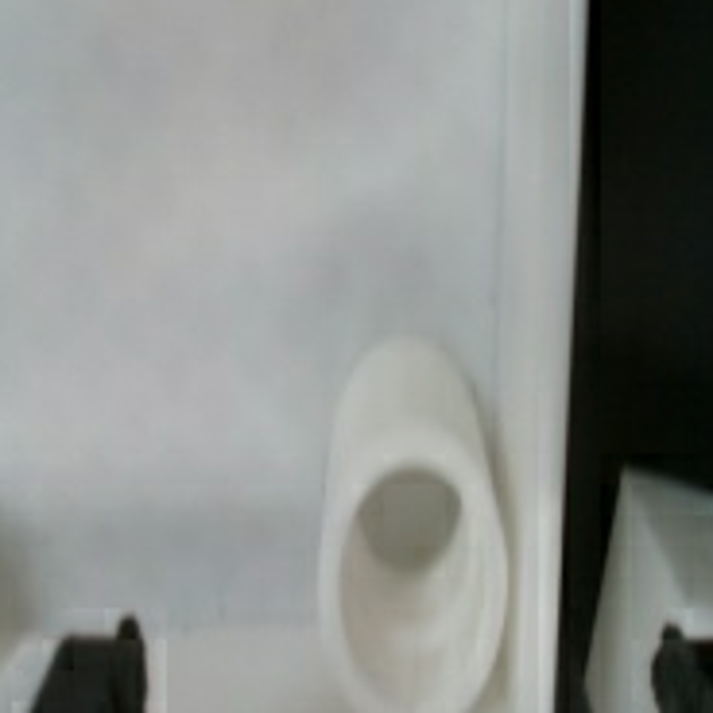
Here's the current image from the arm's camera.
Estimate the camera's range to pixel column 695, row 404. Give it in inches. 5.2 in
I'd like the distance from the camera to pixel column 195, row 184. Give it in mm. 123 mm
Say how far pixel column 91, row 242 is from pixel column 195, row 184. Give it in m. 0.023 m
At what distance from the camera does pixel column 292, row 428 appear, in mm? 129 mm
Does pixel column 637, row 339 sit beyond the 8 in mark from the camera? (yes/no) no
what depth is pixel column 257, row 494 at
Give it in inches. 5.1 in
